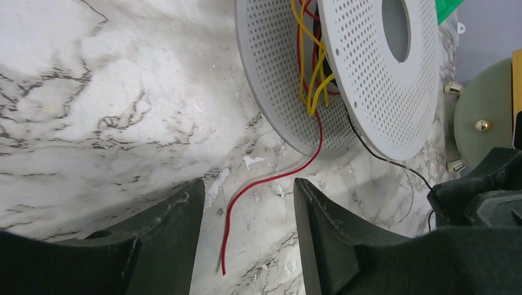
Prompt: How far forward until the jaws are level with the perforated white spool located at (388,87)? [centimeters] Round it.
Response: 6 centimeters.

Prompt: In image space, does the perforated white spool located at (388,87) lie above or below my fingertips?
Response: Above.

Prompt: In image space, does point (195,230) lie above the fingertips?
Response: No.

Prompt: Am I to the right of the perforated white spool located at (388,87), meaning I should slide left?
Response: No.

